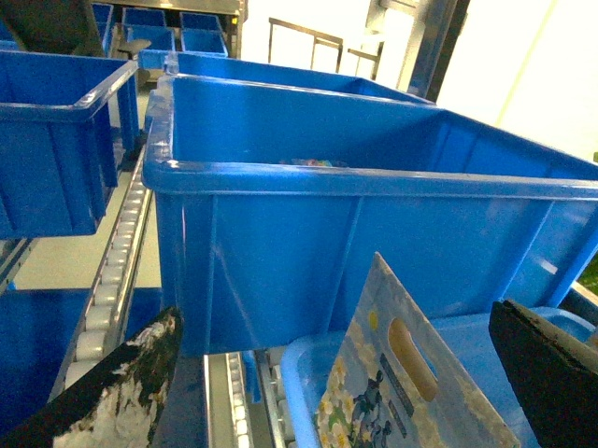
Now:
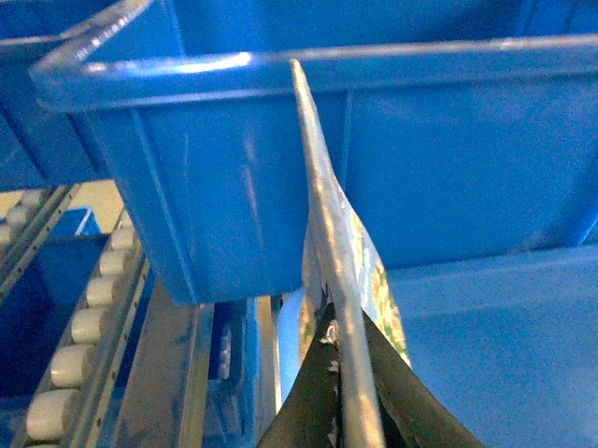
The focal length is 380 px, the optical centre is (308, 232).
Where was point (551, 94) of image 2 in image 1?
[477, 209]
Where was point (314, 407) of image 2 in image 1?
on the gripper
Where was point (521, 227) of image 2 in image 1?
[455, 297]
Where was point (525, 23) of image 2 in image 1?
[441, 144]
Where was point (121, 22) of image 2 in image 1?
[169, 120]
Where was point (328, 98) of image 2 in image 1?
[345, 200]
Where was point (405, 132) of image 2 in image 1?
[389, 225]
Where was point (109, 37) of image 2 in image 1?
[171, 135]
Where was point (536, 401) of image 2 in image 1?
hidden
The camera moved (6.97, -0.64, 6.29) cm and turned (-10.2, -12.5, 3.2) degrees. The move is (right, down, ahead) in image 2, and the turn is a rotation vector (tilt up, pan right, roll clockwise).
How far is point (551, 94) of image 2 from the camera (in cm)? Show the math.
Match in image 1: (477, 209)
Lens distortion: small
Without the rotation = (477, 209) rotated by (10.2, 12.5, -3.2) degrees = (593, 117)
Disparity in x = 593 - 551 = 42 px
Pixels from centre = 593 - 308 = 285 px
Depth = (focal length * move right - pixels from centre * move ahead) / disparity = (380 * 6.97 - 285 * 6.29) / 42 = (2648.6 - 1792.65) / 42 = 855.95 / 42 = 20.4 cm
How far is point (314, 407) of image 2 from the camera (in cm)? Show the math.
Match in image 1: it moves with the camera, so can't triangulate
Estimated depth ≈ 6.5 cm
